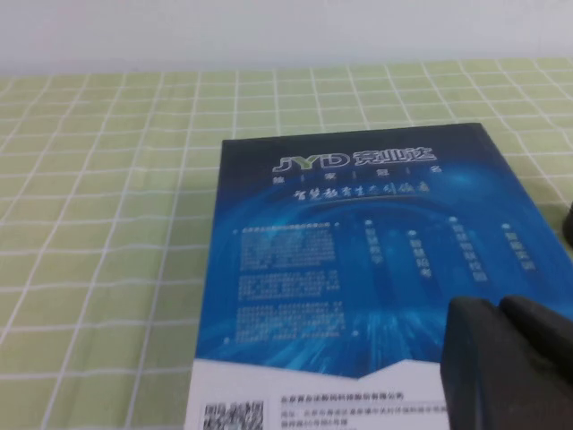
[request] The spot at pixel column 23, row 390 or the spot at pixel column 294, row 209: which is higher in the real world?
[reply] the spot at pixel column 294, row 209
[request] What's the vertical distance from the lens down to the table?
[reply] 27.6 cm
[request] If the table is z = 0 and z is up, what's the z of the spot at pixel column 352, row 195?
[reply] 6.2 cm
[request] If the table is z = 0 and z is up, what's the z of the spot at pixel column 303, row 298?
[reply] 6.0 cm
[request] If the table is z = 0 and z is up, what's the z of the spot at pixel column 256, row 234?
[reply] 5.9 cm
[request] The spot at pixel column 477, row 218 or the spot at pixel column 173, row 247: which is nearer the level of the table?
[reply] the spot at pixel column 173, row 247
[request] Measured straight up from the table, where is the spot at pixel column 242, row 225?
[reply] 5.8 cm
